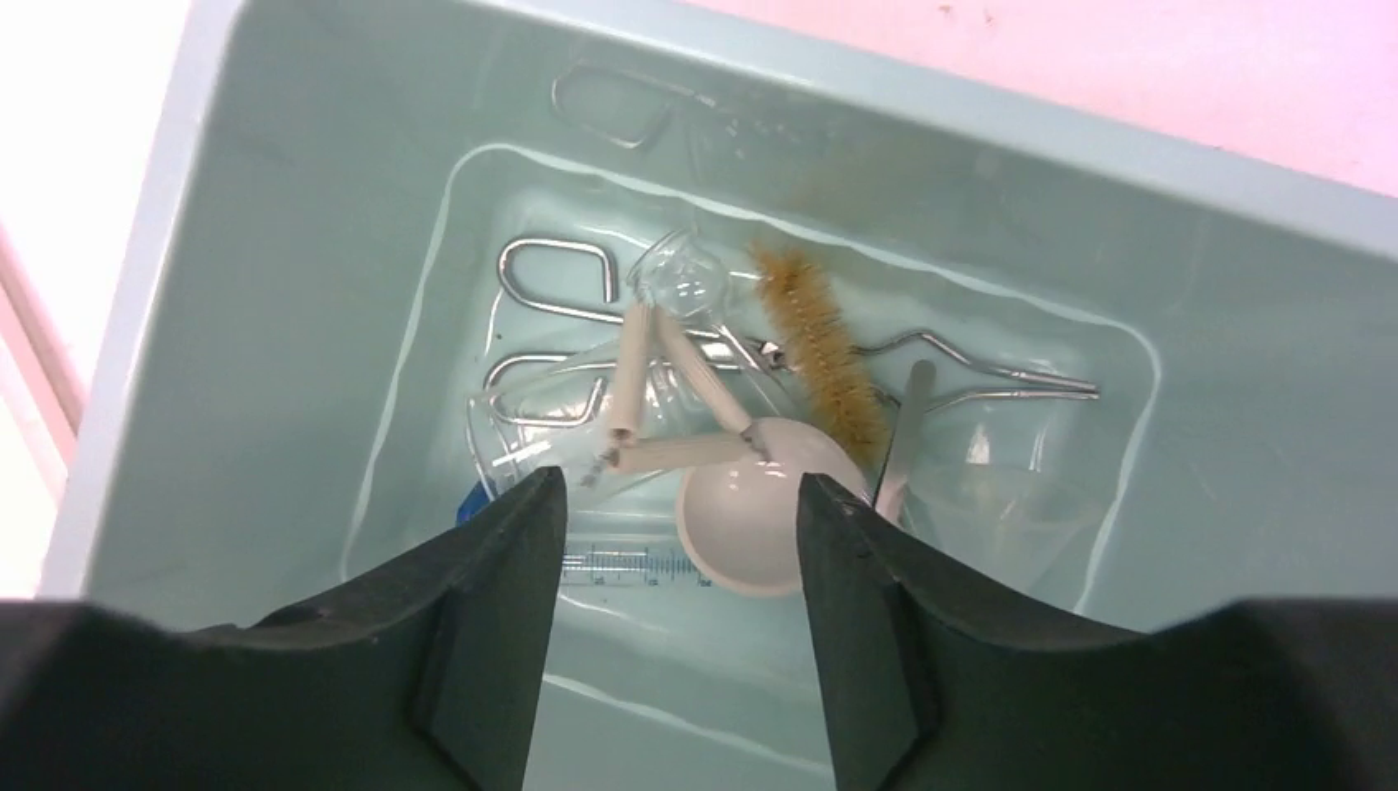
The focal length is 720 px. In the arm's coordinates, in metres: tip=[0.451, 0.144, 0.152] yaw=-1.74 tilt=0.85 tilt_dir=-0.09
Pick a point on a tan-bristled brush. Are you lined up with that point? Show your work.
Tan-bristled brush: at (793, 287)
Going straight down, the gripper lands at: (698, 454)
Gap right in the picture ≈ 0.030 m
Gap up in the picture ≈ 0.056 m
Picture right, in the arm's axes = (cos(yaw), sin(yaw)) = (cos(-1.74), sin(-1.74)) = (-0.168, -0.986)
Picture up, in the arm's axes = (-sin(yaw), cos(yaw)) = (0.986, -0.168)
Move = gap right × picture right + gap up × picture up = 0.030 × (-0.168, -0.986) + 0.056 × (0.986, -0.168) = (0.050, -0.039) m
New position = tip + move = (0.451, 0.144) + (0.050, -0.039) = (0.501, 0.105) m
Length of the move = √(0.050² + (-0.039)²) = 0.063 m
Lined up (within 0.02 m)? 0.063 ≥ 0.02, so no
